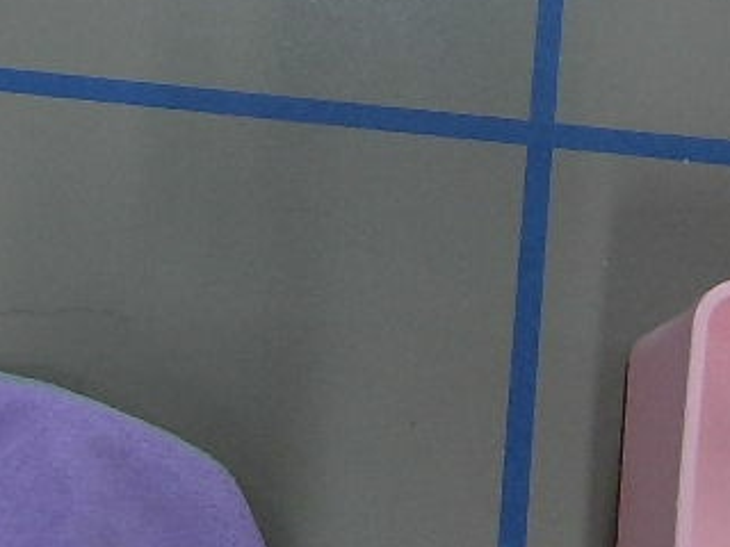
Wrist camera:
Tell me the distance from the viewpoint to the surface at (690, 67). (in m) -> 0.425 metres
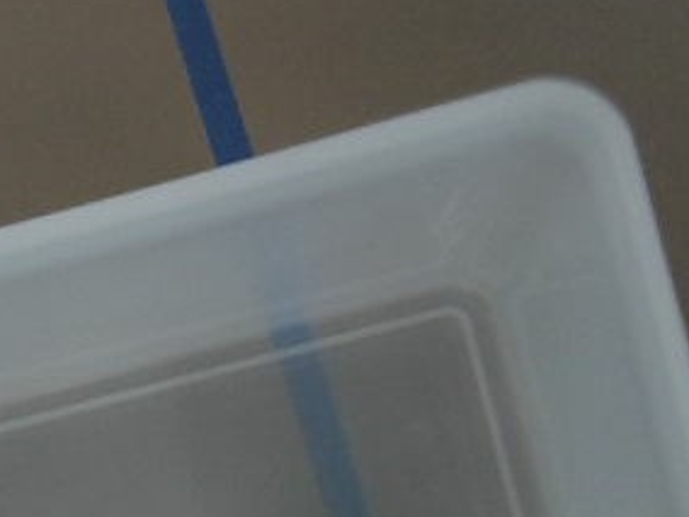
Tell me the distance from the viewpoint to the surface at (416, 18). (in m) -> 0.358 metres
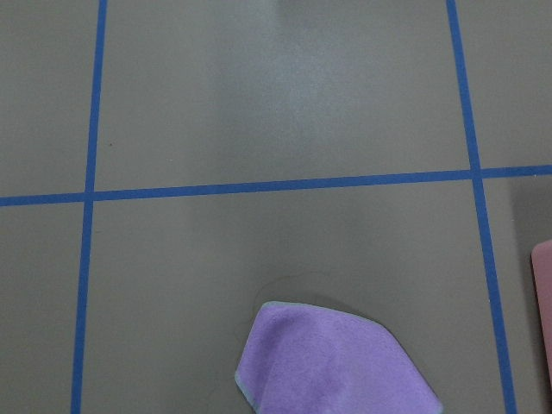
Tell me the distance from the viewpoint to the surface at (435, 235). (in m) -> 0.387 metres
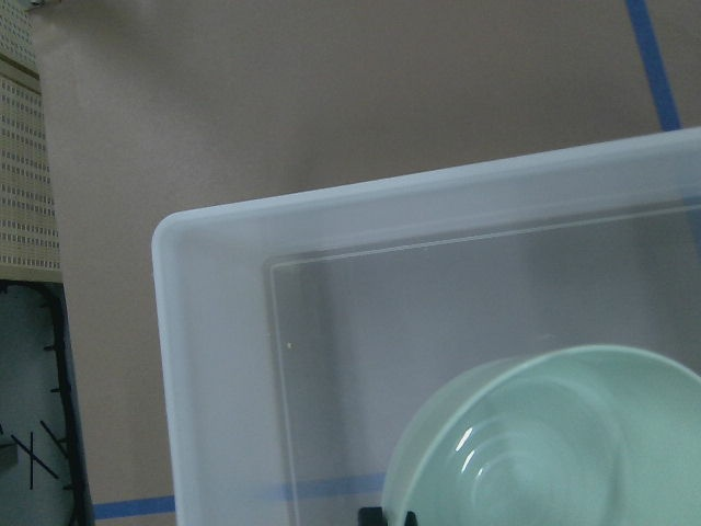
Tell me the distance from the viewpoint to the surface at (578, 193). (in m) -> 0.256 metres
